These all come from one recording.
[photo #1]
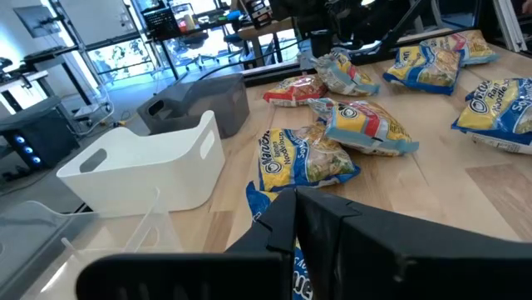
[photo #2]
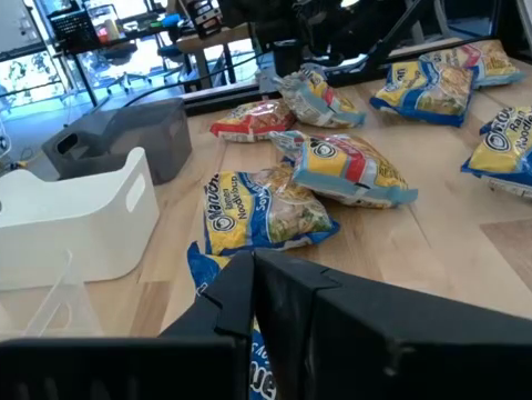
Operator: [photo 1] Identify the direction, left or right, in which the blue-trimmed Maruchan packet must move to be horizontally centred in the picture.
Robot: Left.
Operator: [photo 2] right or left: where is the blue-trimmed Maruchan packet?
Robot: Right.
